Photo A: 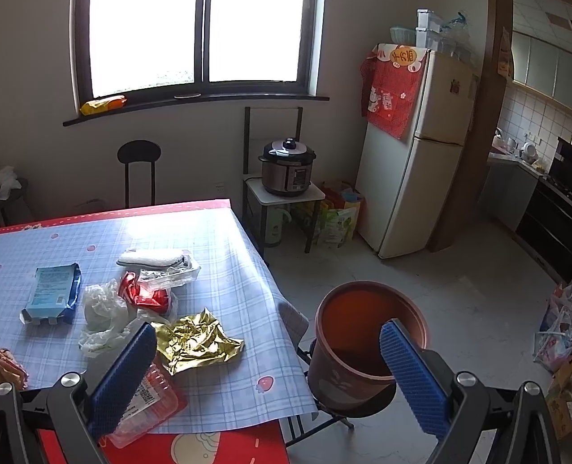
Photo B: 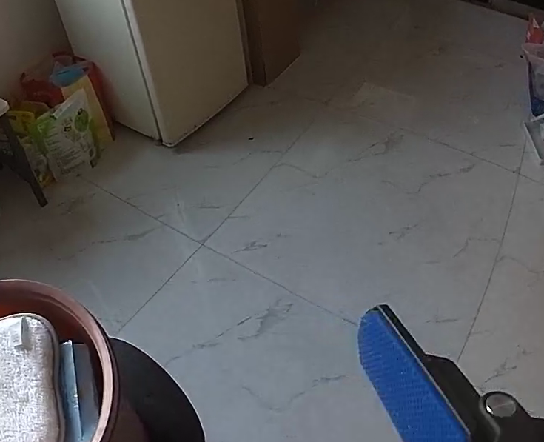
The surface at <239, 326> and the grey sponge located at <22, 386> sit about 822 mm from each other.
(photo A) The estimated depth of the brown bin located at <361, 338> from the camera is 676 mm.
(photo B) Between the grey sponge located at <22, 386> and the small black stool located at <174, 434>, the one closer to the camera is the grey sponge.
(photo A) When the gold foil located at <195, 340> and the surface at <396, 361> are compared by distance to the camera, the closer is the surface at <396, 361>.
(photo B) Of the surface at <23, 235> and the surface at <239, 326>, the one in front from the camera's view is the surface at <239, 326>.
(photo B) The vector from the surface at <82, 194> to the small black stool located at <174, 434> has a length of 1142 mm.
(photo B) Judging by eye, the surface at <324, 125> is 1676 mm from the camera.
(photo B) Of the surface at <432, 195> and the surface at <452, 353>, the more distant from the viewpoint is the surface at <432, 195>.
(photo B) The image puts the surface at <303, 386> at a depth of 1050 mm.
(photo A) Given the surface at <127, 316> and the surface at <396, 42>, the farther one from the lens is the surface at <396, 42>.
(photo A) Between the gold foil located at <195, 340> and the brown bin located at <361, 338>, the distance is 451 mm.
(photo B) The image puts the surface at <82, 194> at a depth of 1498 mm.
